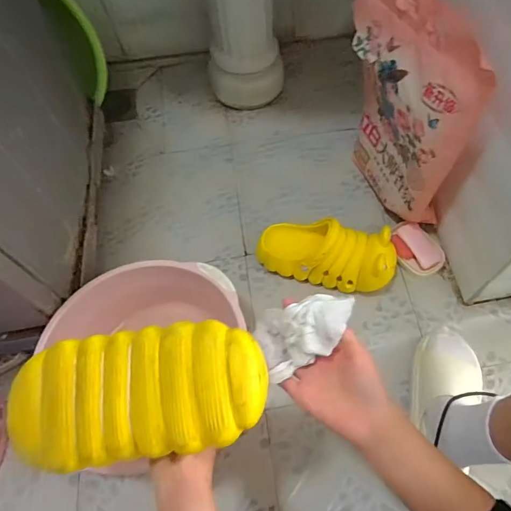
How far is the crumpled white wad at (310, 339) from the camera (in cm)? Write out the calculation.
Edge pixels: (253, 336), (354, 300)
Physical size ≈ 10.9 cm
Size in the image = √((354 - 253)² + (336 - 300)²) = 107 px
Focal length ≈ 400 px
Distance from the camera = focal length × physical size / size in the image = 400 × 10.9 / 107 = 40.7 cm
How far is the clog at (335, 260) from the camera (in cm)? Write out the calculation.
Edge pixels: (257, 242), (397, 265)
Physical size ≈ 26.9 cm
Size in the image = √((397 - 257)² + (265 - 242)²) = 142 px
Distance from the camera = focal length × physical size / size in the image = 400 × 26.9 / 142 = 75.8 cm
